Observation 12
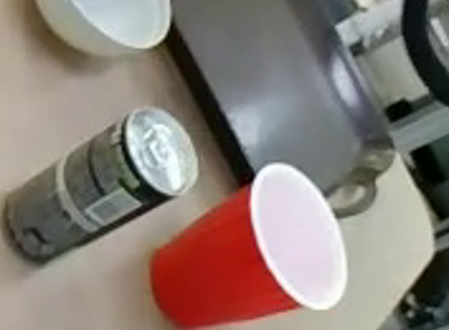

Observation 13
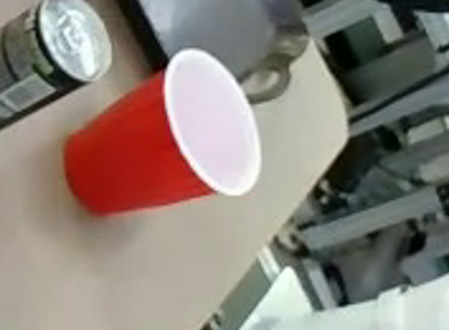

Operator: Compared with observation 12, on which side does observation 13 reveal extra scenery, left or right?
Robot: Right
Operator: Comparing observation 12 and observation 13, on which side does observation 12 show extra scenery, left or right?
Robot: Left
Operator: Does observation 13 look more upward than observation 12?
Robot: No
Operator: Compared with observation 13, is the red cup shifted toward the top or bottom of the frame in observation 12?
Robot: Bottom
